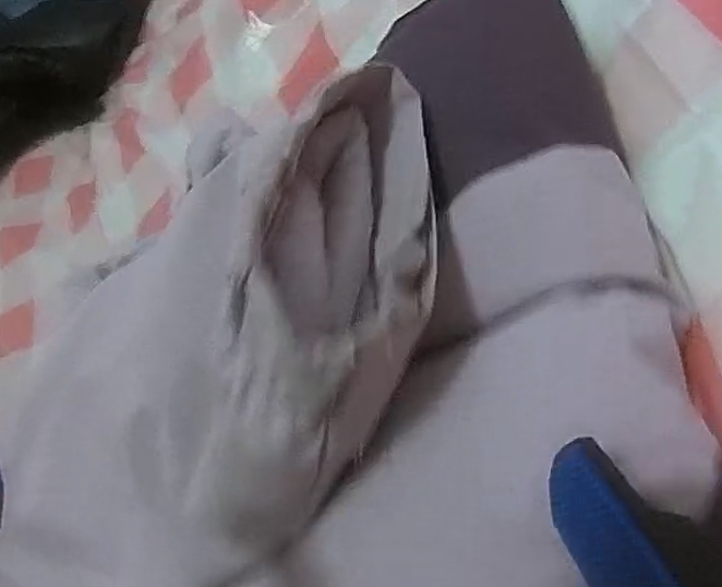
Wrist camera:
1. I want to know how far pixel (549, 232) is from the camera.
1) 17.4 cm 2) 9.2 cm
1) 17.4 cm
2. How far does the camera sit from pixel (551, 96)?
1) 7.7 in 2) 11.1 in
1) 7.7 in
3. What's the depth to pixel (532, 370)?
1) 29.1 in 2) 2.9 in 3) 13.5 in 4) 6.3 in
4) 6.3 in
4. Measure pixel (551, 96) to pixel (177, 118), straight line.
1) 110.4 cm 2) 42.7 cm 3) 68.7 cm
2) 42.7 cm
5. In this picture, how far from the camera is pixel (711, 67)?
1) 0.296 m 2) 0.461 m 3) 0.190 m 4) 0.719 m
3) 0.190 m
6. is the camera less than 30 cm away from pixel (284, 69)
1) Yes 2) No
2) No
